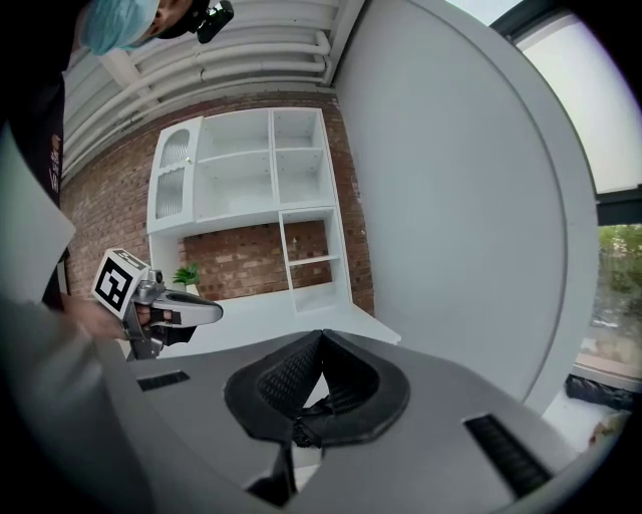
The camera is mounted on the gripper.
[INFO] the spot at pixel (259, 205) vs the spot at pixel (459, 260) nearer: The spot at pixel (459, 260)
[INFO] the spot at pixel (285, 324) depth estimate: 62 centimeters
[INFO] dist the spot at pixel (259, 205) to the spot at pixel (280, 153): 34 centimeters
